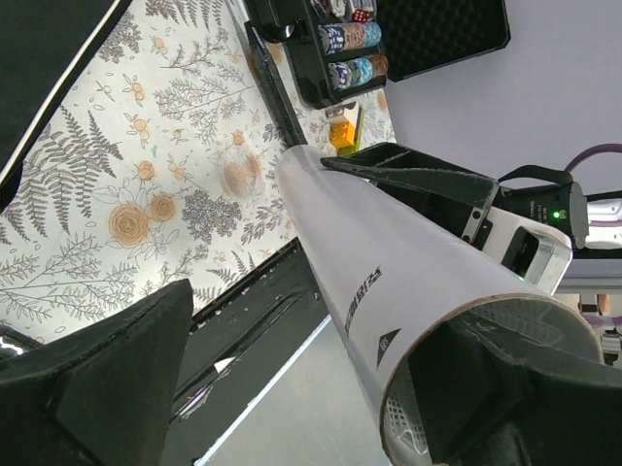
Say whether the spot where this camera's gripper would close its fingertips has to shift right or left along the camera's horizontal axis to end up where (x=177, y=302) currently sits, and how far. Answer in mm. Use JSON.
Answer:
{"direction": "left", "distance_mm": 35}

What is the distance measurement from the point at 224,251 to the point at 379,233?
0.34 metres

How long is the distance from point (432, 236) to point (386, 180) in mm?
161

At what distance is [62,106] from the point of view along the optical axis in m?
0.34

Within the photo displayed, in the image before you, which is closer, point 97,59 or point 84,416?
point 84,416

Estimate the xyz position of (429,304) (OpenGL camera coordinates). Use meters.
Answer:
(0.030, -0.018, -0.108)

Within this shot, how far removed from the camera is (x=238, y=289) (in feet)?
1.63

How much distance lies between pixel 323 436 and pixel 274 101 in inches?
18.56

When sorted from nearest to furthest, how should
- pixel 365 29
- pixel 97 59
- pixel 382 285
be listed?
pixel 382 285 < pixel 97 59 < pixel 365 29

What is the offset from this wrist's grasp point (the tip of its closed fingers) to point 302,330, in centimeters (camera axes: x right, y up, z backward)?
(-0.7, -11.4, -42.4)

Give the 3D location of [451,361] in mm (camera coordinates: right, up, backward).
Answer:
(33, -30, -98)

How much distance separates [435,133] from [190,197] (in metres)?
0.60

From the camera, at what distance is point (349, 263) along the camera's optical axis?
152mm

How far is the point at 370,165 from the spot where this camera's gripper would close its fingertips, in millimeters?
193

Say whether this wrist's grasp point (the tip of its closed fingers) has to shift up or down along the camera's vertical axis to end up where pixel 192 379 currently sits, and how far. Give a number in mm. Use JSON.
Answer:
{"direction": "down", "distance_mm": 131}

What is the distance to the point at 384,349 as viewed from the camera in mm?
108

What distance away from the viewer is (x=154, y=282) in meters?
0.40

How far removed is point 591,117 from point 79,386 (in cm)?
86.0

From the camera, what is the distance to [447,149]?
0.86 m

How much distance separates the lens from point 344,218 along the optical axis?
190 millimetres

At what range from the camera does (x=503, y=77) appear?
2.486 ft

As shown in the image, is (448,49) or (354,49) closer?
(354,49)

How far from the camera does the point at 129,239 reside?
38.2cm

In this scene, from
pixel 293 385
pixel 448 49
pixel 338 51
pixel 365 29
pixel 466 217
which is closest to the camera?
pixel 466 217

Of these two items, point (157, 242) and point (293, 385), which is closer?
point (157, 242)

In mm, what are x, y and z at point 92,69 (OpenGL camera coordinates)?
(-194, 146, -367)

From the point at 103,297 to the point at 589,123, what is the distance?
2.600ft
